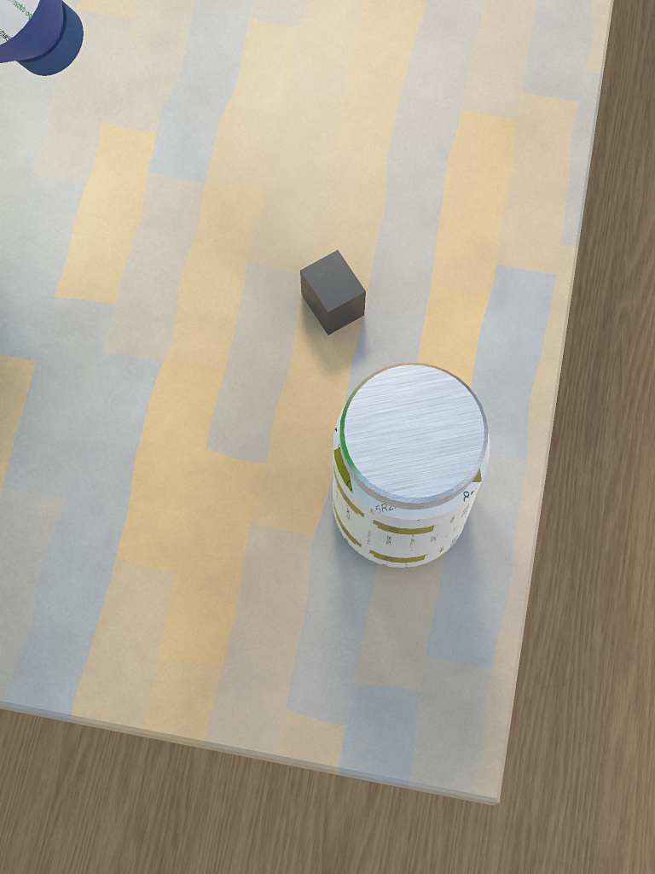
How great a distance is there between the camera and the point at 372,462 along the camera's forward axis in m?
0.58

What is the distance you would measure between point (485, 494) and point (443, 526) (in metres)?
0.09

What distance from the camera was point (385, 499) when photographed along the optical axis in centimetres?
58.0

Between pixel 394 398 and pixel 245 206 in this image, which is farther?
pixel 245 206

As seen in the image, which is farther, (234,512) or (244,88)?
(244,88)

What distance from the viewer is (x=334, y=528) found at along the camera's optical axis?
0.70 metres

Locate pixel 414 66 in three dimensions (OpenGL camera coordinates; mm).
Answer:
(54, 228, -791)

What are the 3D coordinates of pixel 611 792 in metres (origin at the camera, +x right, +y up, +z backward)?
(0.279, -0.349, -1.263)

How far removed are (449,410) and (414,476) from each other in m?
0.04

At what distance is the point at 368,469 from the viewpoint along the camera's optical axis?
57.8cm

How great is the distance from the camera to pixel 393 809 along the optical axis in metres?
1.26

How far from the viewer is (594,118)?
2.558ft

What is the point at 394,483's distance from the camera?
57.6 cm

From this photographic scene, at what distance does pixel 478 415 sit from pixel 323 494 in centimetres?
14.3

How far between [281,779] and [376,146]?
71.6 centimetres

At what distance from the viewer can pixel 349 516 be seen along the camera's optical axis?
25.18 inches

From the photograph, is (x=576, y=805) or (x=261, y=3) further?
(x=576, y=805)
